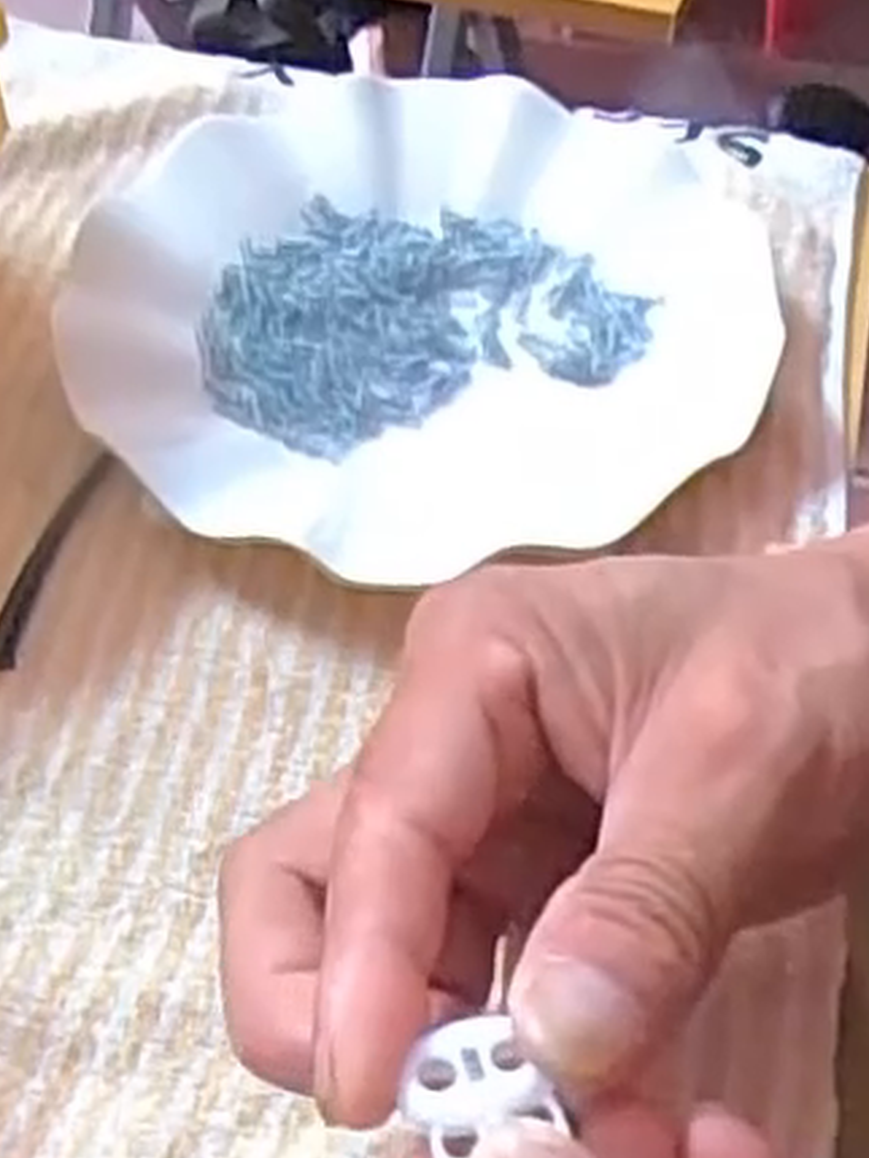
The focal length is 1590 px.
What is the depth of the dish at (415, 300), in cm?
43.4
